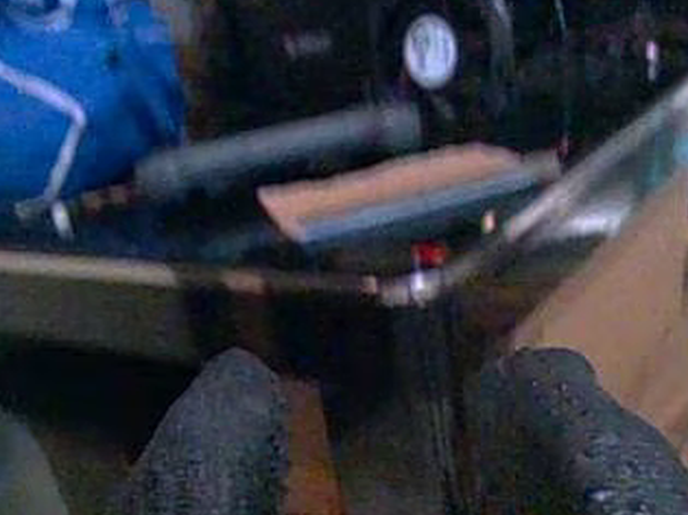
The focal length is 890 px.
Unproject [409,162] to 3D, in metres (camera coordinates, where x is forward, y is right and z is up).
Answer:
(0.594, 0.043, 0.062)

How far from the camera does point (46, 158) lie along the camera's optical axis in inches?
26.32

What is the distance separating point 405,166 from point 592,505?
1.703ft

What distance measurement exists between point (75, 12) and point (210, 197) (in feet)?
0.791

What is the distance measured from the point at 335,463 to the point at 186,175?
0.734ft

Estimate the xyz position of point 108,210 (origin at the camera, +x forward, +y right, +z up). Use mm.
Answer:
(639, -171, 33)

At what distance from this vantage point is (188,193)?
1.994ft

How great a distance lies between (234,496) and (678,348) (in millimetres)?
865

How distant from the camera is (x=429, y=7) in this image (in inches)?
28.15

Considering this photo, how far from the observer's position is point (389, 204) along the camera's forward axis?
509 millimetres

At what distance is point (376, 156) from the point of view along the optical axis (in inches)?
24.46

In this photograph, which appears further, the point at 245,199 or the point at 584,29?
the point at 584,29

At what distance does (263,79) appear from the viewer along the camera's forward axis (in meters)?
0.938

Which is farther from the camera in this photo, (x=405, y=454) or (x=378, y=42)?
(x=378, y=42)

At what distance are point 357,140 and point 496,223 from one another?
0.513ft

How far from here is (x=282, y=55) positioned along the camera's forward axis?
90.5 centimetres

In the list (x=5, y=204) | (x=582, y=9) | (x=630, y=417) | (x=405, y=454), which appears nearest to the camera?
(x=630, y=417)

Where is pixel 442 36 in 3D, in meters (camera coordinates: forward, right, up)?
(0.709, 0.076, 0.172)

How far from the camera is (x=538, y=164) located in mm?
544

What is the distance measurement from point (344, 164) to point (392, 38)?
16.8 centimetres

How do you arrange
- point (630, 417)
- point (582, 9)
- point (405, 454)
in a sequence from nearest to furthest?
point (630, 417)
point (405, 454)
point (582, 9)

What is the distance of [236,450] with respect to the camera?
0.074 meters

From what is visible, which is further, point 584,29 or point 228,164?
point 584,29
